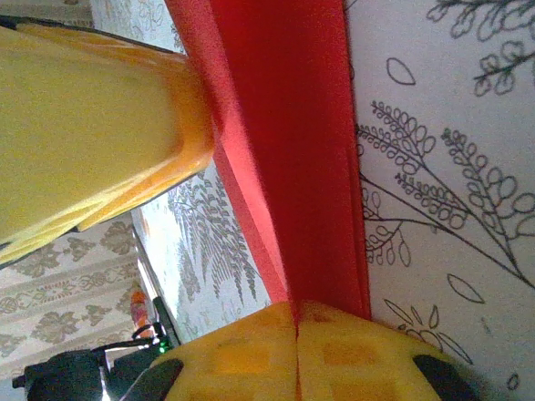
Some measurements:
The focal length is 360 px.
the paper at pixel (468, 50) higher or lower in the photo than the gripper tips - Higher.
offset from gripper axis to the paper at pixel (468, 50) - Right: 2.3 cm, then up: 6.8 cm.
